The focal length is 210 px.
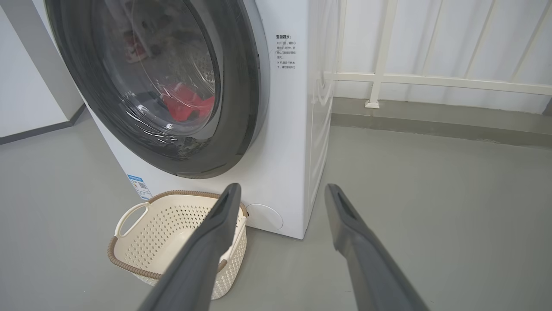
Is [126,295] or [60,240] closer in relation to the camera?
[126,295]

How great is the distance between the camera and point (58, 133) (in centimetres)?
126.7

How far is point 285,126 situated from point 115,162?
36.27 inches

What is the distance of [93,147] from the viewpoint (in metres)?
1.064

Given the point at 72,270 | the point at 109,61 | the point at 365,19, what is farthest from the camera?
the point at 365,19

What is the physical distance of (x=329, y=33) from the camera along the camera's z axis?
0.388 m

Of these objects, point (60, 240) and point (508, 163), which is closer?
point (60, 240)

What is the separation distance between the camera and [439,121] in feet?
2.810

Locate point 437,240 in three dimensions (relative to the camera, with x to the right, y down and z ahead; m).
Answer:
(0.394, 0.208, 0.501)

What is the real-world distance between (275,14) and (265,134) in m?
0.184

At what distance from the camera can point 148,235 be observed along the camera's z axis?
0.522 metres

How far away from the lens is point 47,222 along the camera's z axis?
657 mm

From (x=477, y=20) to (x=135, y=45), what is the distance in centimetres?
111.7

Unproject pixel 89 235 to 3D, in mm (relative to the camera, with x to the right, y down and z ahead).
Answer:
(-542, 236, 601)

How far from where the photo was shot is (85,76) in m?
0.429

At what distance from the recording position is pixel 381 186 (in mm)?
666

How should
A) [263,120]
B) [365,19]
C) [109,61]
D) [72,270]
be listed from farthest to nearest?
[365,19] > [72,270] > [109,61] > [263,120]

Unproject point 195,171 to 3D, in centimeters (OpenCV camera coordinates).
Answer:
(-16.2, 3.4, 43.4)

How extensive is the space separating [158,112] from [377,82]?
86.4 cm

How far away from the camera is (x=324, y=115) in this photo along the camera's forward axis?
1.624 feet

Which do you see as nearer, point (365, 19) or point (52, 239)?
point (52, 239)

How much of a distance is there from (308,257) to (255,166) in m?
0.256

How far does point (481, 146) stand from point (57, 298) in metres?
1.403
